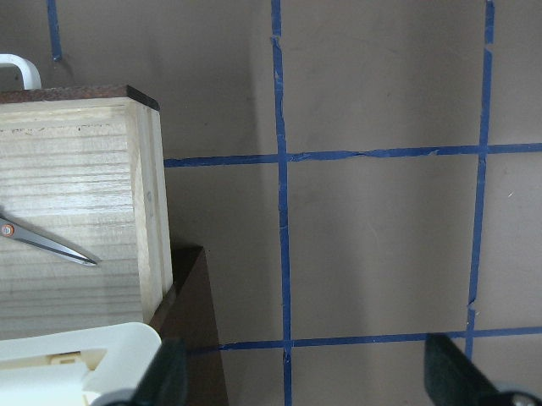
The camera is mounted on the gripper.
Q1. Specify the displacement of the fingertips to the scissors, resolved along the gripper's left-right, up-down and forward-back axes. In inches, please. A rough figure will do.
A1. left: 10 inches, up: 1 inch and forward: 7 inches

